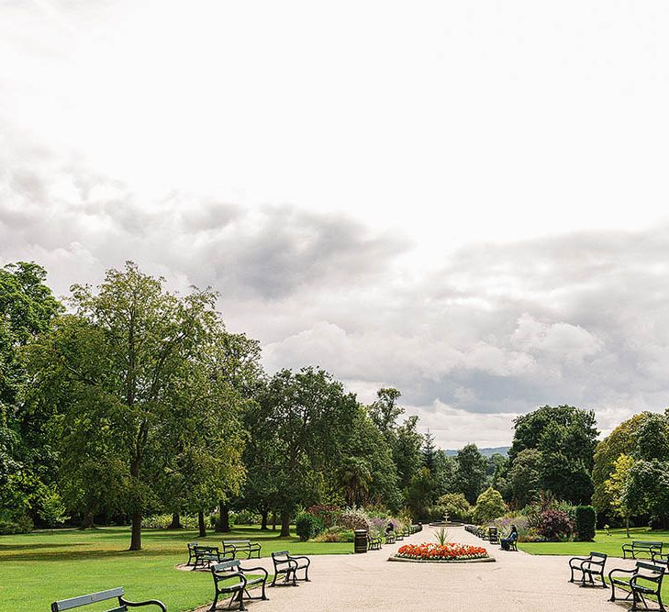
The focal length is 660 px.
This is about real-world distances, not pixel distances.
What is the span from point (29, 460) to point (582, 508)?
27431mm

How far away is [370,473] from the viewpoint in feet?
170

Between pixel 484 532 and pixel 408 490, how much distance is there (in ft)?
95.8

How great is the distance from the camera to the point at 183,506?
30.8m

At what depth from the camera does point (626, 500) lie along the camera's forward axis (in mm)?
31141

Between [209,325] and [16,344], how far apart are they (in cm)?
898

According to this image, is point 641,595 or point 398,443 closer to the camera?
point 641,595

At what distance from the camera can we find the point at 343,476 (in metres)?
48.8

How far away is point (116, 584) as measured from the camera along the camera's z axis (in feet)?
52.0

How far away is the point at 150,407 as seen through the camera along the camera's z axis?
30.1 metres

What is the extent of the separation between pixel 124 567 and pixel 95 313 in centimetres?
1359

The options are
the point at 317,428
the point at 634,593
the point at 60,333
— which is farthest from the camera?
the point at 317,428

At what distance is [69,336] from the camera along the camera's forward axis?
29938 mm

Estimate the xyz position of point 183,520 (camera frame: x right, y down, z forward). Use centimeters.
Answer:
(-1384, 1963, 6056)

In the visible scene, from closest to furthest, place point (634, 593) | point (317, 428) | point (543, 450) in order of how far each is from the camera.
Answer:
point (634, 593) → point (317, 428) → point (543, 450)

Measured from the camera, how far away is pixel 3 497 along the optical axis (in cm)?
2791

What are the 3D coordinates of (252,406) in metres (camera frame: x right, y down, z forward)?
(-5.25, 6.49, 42.62)

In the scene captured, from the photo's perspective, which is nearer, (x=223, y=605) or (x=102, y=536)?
(x=223, y=605)

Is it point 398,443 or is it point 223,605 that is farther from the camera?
point 398,443

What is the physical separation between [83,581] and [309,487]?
2466cm

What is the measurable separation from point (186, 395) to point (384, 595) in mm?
19109

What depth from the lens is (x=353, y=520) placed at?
37.1 meters

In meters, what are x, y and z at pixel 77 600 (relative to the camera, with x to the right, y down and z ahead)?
(-3.19, 3.66, 8.23)
